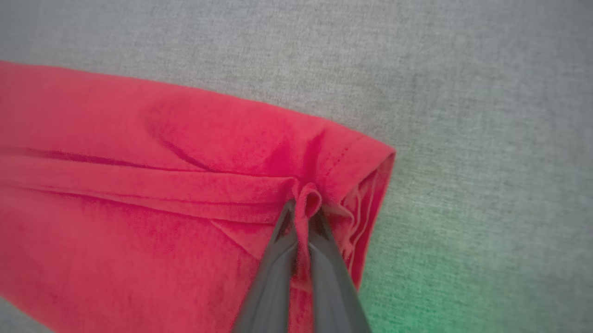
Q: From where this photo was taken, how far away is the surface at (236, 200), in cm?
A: 9.8 cm
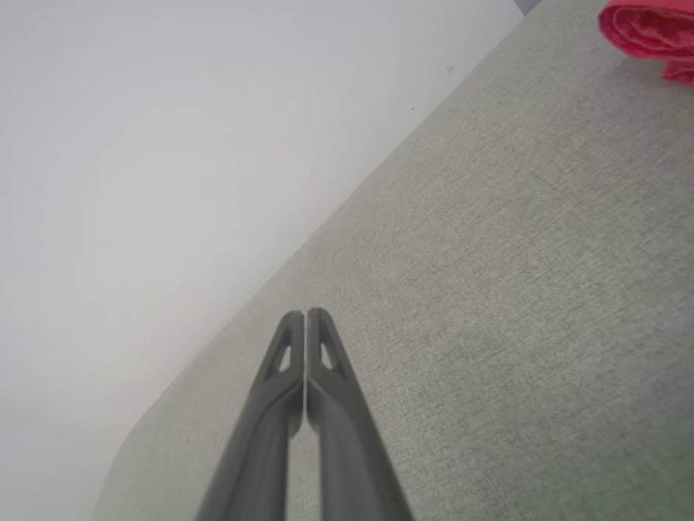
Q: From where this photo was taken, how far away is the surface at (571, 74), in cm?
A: 26.2 cm
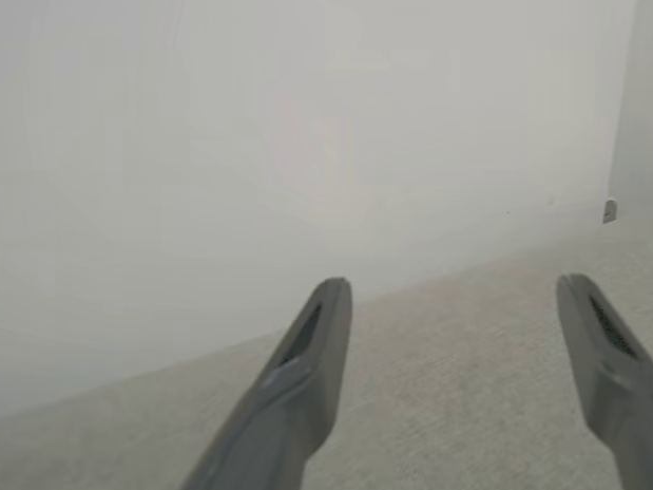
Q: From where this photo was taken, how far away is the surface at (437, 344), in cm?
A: 28.3 cm
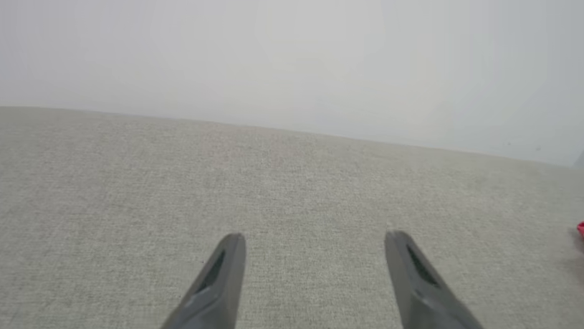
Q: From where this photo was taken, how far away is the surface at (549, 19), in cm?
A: 54.6 cm
